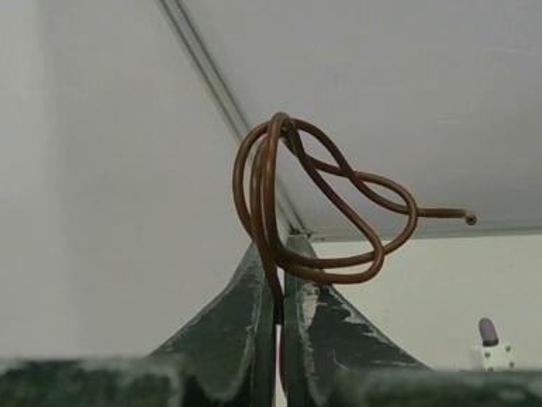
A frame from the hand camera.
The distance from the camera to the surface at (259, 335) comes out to 3 inches.
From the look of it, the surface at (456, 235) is 39 inches from the camera.
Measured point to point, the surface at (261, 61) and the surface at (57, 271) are 18 inches apart.
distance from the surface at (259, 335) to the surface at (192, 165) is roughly 37 inches
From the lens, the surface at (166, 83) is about 38 inches away.
